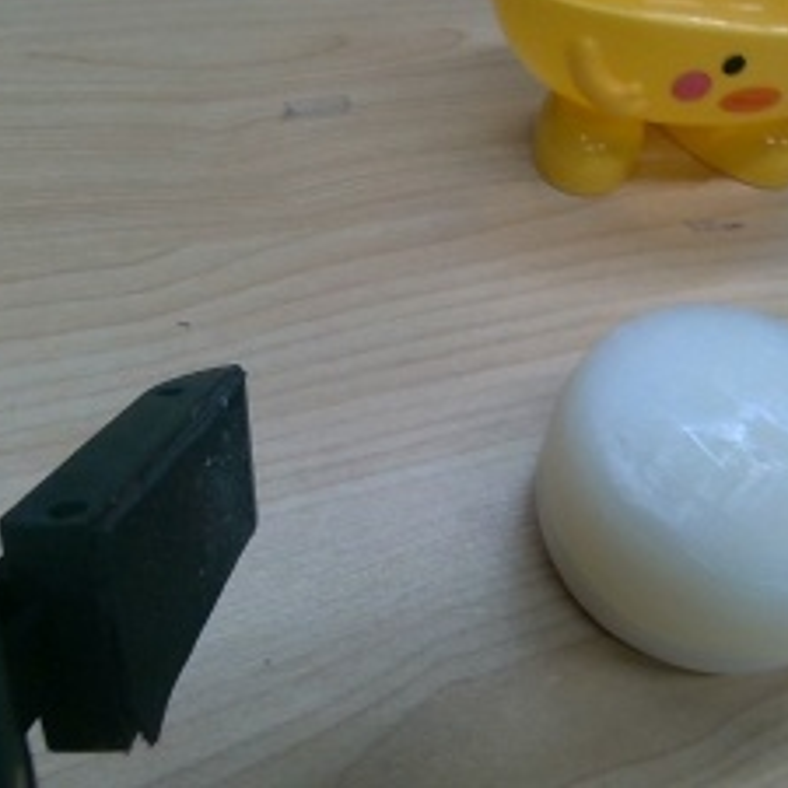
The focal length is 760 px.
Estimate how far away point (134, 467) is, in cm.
7.0
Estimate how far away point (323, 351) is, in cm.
17.7
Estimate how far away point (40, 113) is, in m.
0.216
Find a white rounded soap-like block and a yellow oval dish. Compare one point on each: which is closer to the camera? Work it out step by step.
White rounded soap-like block: at (684, 460), depth ≈ 12.6 cm
Yellow oval dish: at (716, 43), depth ≈ 18.0 cm
Depths: 12.6 < 18.0
Answer: white rounded soap-like block
